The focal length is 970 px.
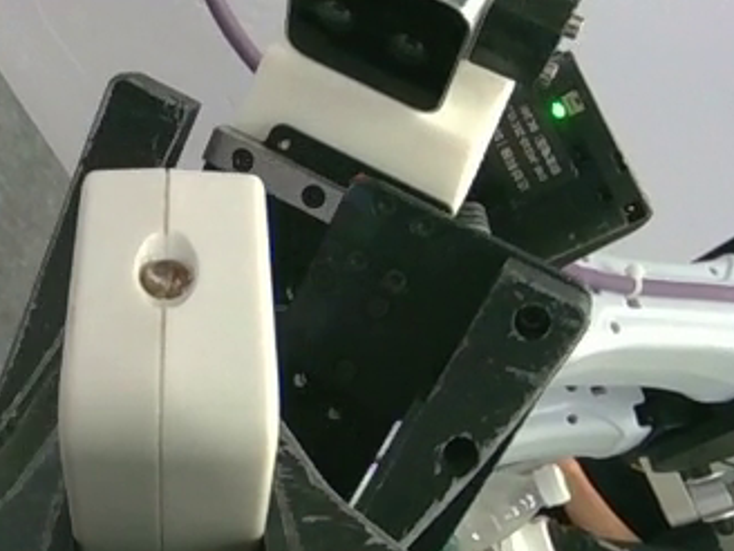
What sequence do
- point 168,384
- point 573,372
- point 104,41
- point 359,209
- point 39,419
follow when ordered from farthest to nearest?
point 104,41 → point 573,372 → point 359,209 → point 39,419 → point 168,384

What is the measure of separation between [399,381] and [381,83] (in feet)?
0.23

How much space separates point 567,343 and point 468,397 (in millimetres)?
23

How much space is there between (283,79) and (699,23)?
0.58 metres

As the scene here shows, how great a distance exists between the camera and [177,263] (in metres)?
0.10

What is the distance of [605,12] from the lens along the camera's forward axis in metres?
0.74

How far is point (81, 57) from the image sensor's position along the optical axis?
740 millimetres

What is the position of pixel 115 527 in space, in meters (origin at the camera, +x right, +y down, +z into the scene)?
(-0.024, 0.024, 0.090)

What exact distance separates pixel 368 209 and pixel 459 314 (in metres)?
0.03

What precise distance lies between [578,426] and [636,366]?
0.308ft

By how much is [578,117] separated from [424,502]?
0.13 m

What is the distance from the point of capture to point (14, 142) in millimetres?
687

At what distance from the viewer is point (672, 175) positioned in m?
0.80

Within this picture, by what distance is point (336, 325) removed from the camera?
0.777 feet

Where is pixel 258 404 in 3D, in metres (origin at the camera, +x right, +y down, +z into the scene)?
(-0.010, 0.012, 0.087)

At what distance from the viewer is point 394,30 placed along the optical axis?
0.21 metres

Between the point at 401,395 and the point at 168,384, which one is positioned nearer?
the point at 168,384

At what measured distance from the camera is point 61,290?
216 millimetres

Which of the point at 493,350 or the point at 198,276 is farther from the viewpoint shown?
the point at 493,350

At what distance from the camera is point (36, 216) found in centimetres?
67.2

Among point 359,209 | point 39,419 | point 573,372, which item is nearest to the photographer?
point 39,419

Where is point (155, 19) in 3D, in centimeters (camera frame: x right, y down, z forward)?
(-16.3, -19.7, 73.2)

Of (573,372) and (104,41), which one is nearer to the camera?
(573,372)
